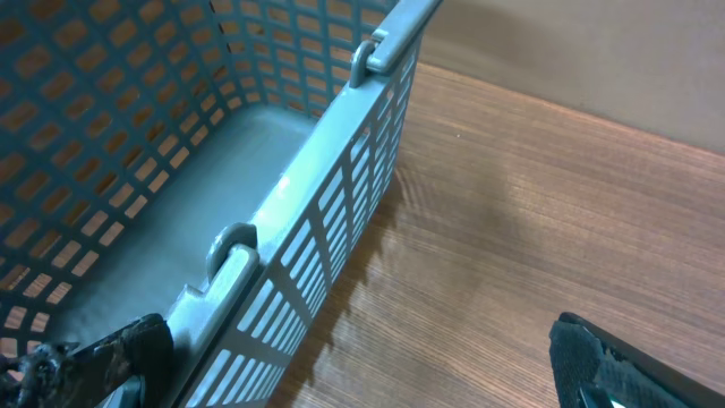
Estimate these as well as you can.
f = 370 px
<question>How far must you still advance to be level with the basket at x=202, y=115?</question>
<answer>37 cm.</answer>
<question>Do I correct left or right to get aligned with the basket?</question>
<answer>Left.</answer>
